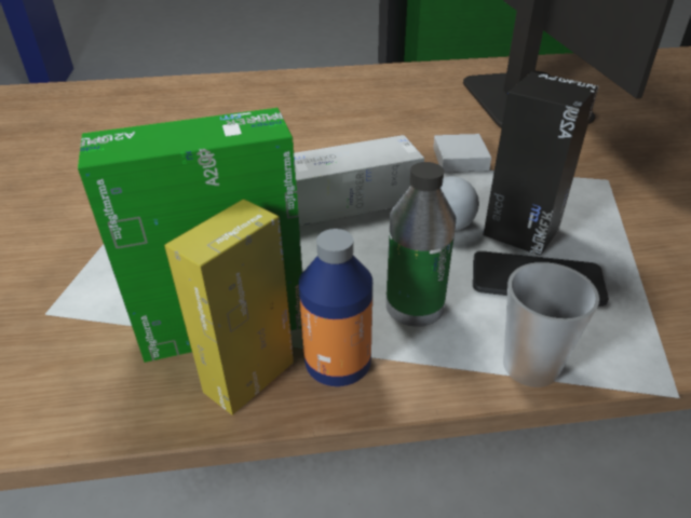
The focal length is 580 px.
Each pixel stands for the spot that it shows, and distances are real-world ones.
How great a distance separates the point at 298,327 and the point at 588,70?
875mm

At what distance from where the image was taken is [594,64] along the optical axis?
0.797 metres

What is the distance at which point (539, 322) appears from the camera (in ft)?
1.548

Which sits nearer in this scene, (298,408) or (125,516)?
(298,408)

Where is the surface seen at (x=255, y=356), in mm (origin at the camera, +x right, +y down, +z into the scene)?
(-78, 85, 502)

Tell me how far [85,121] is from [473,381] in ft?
2.597

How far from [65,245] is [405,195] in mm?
439

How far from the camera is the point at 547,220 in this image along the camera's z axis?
0.651 meters

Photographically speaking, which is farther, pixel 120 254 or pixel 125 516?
pixel 125 516

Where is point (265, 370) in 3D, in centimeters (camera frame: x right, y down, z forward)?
(-7.3, 10.1, 52.4)

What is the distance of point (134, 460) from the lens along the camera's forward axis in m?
0.485

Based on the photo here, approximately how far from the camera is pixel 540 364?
1.664 feet

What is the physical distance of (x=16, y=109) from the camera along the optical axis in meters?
1.018

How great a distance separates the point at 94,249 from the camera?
2.300ft

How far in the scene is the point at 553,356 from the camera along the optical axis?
0.498m

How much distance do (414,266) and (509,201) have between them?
7.43 inches

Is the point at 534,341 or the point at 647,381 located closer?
the point at 534,341
